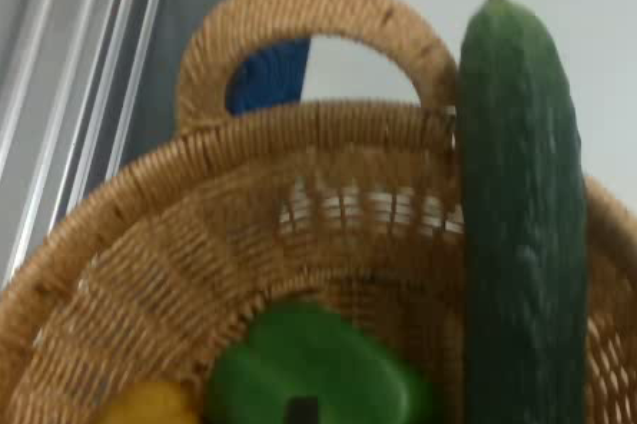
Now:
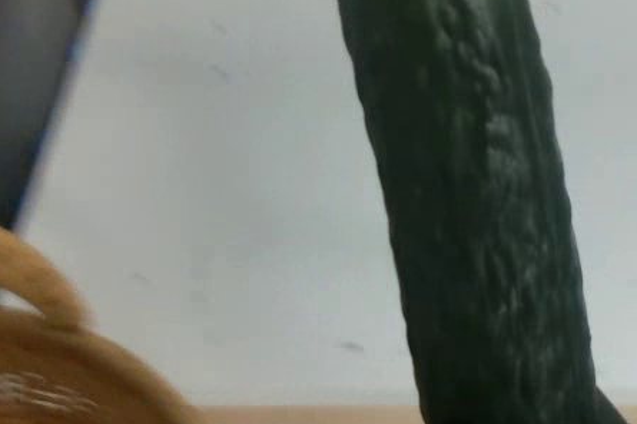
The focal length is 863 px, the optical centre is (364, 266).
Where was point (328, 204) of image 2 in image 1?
out of view
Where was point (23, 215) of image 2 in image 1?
[308, 66]
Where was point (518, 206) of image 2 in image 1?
moved
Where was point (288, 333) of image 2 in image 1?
[613, 156]
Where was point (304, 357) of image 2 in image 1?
[635, 179]
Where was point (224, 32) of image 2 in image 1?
out of view
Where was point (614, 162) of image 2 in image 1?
out of view
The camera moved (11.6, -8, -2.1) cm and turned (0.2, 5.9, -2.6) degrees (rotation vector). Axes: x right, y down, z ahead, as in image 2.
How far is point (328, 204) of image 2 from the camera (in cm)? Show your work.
Match in image 1: out of view, so can't triangulate
Estimated depth ~ 46.9 cm
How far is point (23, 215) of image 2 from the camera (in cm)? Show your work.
Match in image 1: (308, 66)
Lens distortion: small
Corrected for the turn = (308, 66) rotated by (-0.2, -5.9, 2.6) degrees = (227, 62)
Shift in x = 227 - 23 = 204 px
Pixels from centre = 227 - 364 = -137 px
Depth = (focal length * move right - pixels from centre * move ahead) / shift = (863 * 11.6 - (-137) * (-2.1)) / 204 = (10010.8 - 287.7) / 204 = 9723.1 / 204 = 47.7 cm
